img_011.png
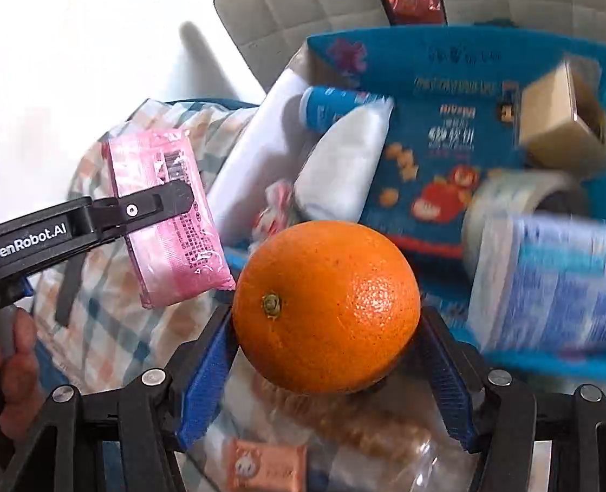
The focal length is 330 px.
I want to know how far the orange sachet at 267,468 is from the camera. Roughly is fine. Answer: 26 cm
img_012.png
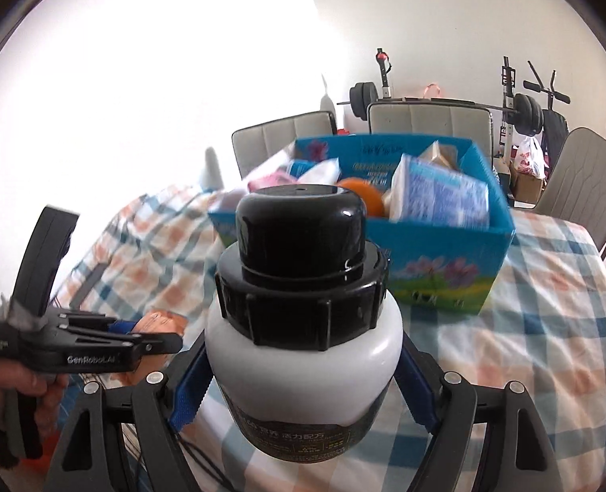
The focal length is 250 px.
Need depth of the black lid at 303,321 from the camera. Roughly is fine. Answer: 6 cm
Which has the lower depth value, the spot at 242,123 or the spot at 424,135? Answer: The spot at 424,135
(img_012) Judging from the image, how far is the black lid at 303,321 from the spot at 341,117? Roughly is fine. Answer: 223 cm
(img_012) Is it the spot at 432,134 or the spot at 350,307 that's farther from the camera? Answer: The spot at 432,134
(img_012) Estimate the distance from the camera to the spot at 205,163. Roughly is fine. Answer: 92 cm
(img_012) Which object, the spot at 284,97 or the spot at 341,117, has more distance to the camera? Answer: The spot at 341,117
